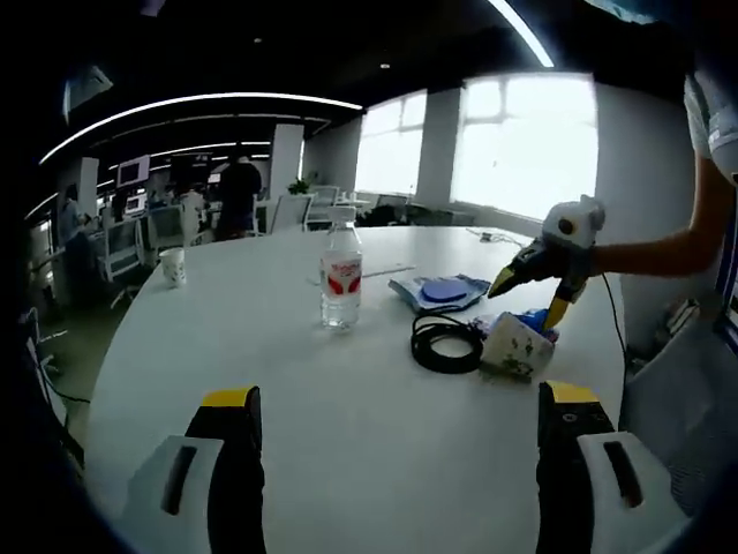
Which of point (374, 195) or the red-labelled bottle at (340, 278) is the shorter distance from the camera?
The red-labelled bottle at (340, 278)
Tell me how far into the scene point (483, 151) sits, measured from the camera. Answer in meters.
2.467 m
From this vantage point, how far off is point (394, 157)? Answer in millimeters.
3641 mm
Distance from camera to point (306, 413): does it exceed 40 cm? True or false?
False
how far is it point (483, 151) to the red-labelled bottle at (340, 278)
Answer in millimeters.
2909 mm
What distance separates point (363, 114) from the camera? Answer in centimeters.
407.3 cm
